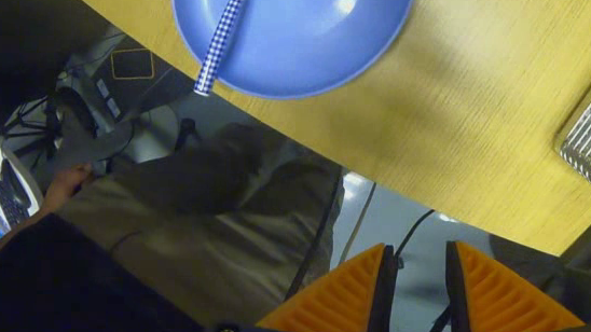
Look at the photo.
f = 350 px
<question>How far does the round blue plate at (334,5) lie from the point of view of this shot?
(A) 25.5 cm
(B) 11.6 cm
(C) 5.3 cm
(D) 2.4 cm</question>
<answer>(A)</answer>
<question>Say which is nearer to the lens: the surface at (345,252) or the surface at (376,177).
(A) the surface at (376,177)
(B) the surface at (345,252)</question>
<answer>(A)</answer>
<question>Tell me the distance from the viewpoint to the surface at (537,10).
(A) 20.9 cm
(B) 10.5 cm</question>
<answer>(A)</answer>
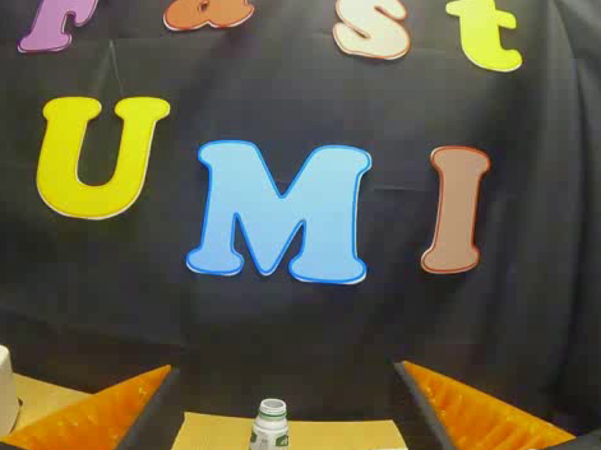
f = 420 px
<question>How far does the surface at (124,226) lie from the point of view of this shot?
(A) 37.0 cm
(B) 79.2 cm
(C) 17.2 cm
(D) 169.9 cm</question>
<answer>(B)</answer>
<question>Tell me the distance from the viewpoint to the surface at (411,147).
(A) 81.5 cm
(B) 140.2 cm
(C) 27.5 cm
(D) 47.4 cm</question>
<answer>(A)</answer>
